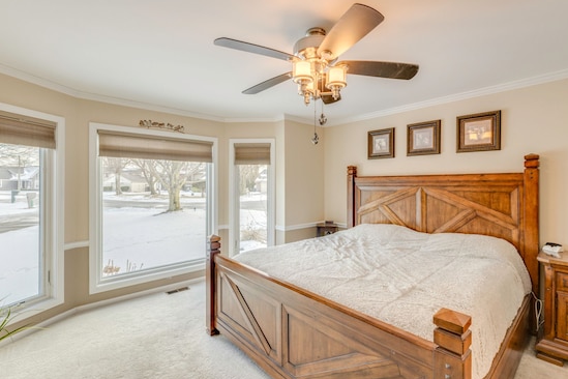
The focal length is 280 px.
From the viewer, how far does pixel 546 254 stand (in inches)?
95.4

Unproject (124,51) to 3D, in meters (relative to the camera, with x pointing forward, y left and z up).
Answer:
(2.27, 1.25, 1.09)

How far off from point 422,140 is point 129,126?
3.71 meters

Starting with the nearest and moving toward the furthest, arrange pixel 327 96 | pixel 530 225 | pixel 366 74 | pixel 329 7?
pixel 329 7
pixel 366 74
pixel 327 96
pixel 530 225

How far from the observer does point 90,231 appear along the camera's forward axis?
342 centimetres

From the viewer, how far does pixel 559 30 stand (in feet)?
5.88

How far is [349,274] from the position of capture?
84.3 inches

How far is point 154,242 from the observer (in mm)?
4020

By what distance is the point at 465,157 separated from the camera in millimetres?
3167

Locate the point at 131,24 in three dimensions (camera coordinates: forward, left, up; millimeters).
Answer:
(1873, 987, 1080)

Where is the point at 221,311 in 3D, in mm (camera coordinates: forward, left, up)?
(2737, 576, -1141)

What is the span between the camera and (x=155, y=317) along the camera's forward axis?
3.21m

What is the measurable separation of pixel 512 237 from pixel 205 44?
3360 millimetres

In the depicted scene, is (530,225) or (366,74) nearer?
(366,74)

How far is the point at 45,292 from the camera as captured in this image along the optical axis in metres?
3.16

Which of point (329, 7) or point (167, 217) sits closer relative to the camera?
point (329, 7)

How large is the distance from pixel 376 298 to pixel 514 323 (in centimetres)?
126

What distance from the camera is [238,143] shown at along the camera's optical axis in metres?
4.39

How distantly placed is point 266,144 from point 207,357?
9.33ft

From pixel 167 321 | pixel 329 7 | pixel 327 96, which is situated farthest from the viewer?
pixel 167 321

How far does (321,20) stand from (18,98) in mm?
2929

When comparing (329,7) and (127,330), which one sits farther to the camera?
(127,330)

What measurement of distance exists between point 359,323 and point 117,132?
350 cm
